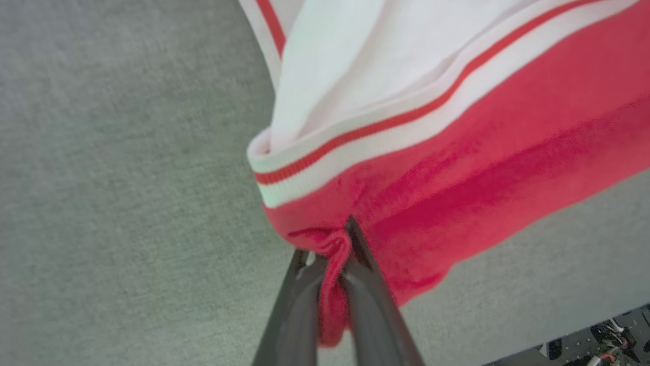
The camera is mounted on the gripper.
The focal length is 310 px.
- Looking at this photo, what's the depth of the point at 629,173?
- 14.7 centimeters
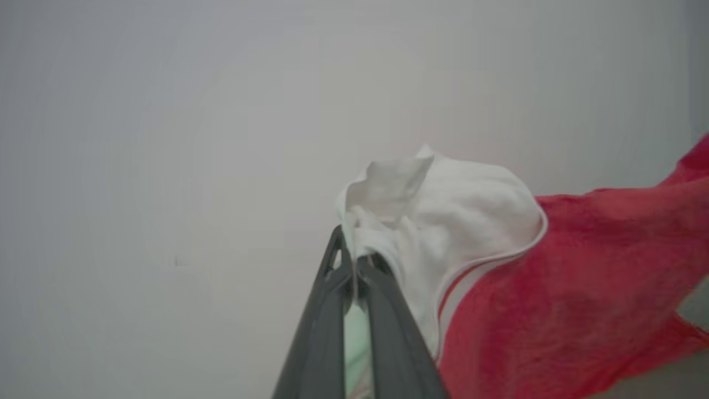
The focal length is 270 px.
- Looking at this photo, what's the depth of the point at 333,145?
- 29.2 centimeters
